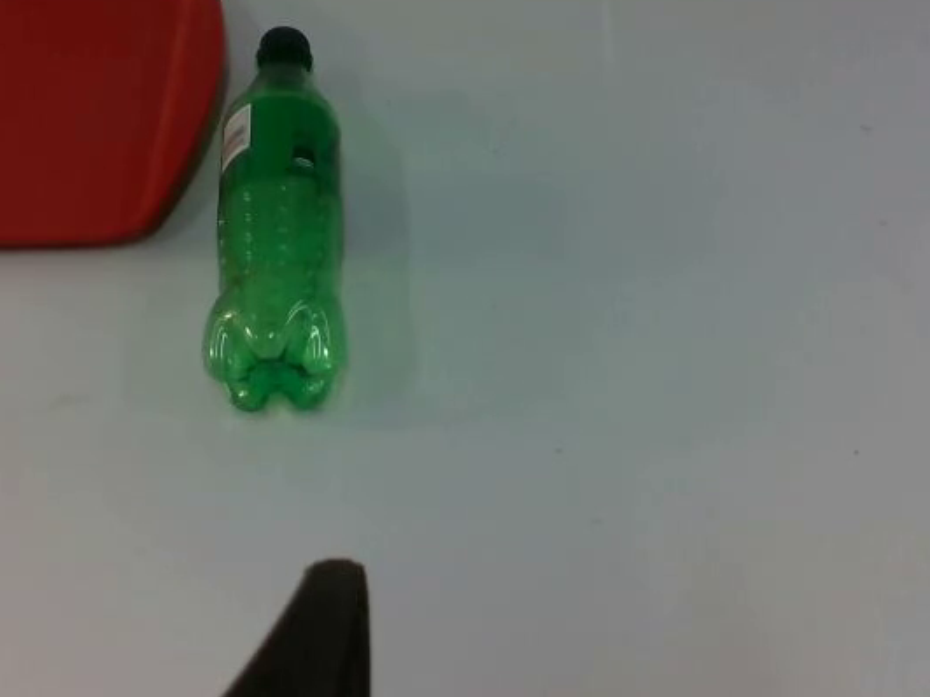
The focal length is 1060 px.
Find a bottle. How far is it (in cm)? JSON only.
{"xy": [277, 328], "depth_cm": 45.0}
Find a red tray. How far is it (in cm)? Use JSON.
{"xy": [35, 95], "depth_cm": 62.3}
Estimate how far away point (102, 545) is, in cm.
44.0
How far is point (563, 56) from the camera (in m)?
0.642
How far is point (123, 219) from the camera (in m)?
0.554
